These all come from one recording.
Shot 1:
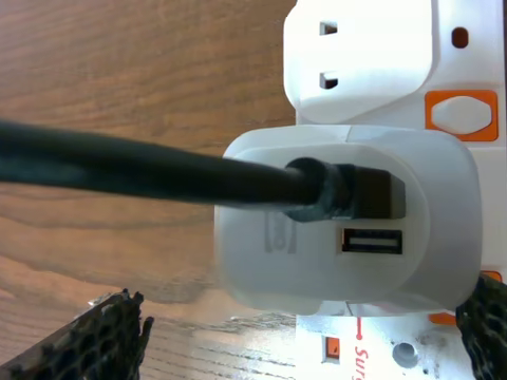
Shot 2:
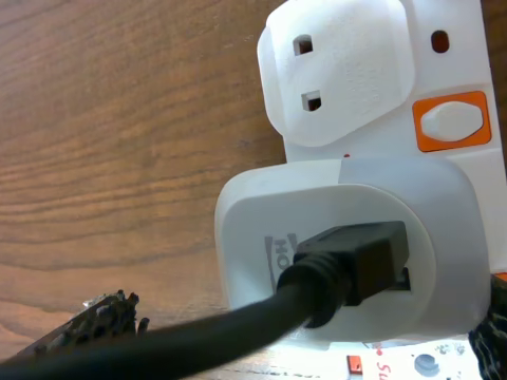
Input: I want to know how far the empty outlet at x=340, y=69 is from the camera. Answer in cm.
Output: From the look of it, the empty outlet at x=340, y=69 is 10 cm from the camera.
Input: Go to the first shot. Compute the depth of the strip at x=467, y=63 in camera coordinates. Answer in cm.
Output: From the look of it, the strip at x=467, y=63 is 10 cm from the camera.
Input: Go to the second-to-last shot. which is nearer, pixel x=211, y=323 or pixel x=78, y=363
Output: In the depth comparison of pixel x=211, y=323 and pixel x=78, y=363, the closer one is pixel x=78, y=363.
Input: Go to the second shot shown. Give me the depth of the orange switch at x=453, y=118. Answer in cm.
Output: Measured from the camera, the orange switch at x=453, y=118 is 9 cm away.
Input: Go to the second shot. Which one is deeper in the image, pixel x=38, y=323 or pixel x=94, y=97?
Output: Depth comparison of pixel x=94, y=97 and pixel x=38, y=323: the farther is pixel x=38, y=323.
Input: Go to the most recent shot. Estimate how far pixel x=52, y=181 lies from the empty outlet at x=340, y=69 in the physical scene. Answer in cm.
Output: The real-world distance between the empty outlet at x=340, y=69 and pixel x=52, y=181 is approximately 18 cm.
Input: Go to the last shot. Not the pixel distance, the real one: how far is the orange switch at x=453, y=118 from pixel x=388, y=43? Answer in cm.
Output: The actual distance between the orange switch at x=453, y=118 and pixel x=388, y=43 is close to 3 cm.
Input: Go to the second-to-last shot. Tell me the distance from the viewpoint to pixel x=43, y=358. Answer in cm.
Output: From where the picture was taken, pixel x=43, y=358 is about 7 cm away.
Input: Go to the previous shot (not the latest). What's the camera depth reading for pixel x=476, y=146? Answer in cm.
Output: Pixel x=476, y=146 appears at a camera distance of 10 cm.
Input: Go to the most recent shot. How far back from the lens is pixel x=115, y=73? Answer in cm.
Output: Measured from the camera, pixel x=115, y=73 is 18 cm away.
